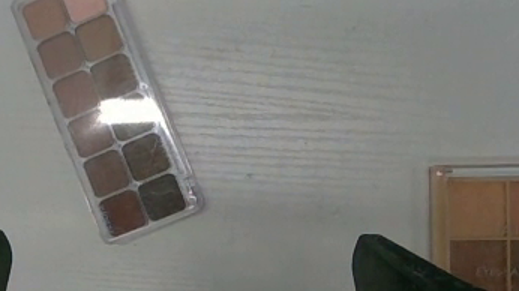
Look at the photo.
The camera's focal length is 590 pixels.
As seen in the frame, should the square tan palette located at (509,236) be carried up or down to reach the long brown palette located at (107,102)?
Answer: Up.
Determine if the long brown palette located at (107,102) sits right or left of the square tan palette located at (509,236) in the picture.
Answer: Left.
Is 0.06 metres forward too far, in the sense that the gripper's fingertips would go past the long brown palette located at (107,102)?
Answer: No.
Will moving the gripper forward by 0.2 metres overshoot the square tan palette located at (509,236) at the fingertips?
Answer: Yes.
